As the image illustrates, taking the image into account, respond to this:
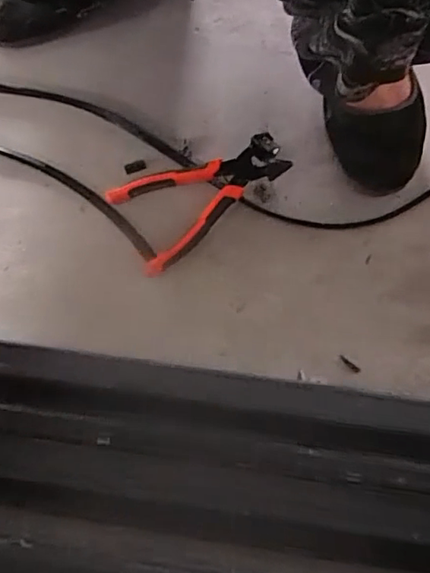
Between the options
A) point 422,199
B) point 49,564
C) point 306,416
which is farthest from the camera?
point 422,199

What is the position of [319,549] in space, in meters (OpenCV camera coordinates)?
(0.073, 0.182, 0.421)

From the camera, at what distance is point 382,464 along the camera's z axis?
439 mm

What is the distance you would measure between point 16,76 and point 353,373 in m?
0.457

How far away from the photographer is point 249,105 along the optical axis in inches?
21.20

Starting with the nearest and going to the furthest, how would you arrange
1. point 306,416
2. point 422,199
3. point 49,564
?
point 49,564, point 306,416, point 422,199

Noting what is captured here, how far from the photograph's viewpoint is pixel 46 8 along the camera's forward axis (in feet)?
1.689

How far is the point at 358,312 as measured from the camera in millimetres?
489

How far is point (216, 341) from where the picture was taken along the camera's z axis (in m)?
0.486

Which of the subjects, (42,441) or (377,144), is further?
(377,144)

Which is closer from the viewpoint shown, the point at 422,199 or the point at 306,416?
the point at 306,416

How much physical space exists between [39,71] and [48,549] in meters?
0.450

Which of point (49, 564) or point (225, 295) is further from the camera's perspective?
point (225, 295)

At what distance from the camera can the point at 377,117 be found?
0.501m

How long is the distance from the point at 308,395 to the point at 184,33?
0.400 m

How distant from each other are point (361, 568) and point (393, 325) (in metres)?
0.184

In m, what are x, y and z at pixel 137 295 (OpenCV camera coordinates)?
(-0.071, 0.006, 0.496)

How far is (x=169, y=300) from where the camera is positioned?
49.5 cm

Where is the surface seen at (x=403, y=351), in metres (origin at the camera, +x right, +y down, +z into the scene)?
(0.161, 0.052, 0.482)

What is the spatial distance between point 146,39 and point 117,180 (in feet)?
0.591

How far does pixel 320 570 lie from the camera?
1.361ft

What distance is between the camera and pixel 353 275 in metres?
0.494

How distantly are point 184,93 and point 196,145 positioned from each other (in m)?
0.067
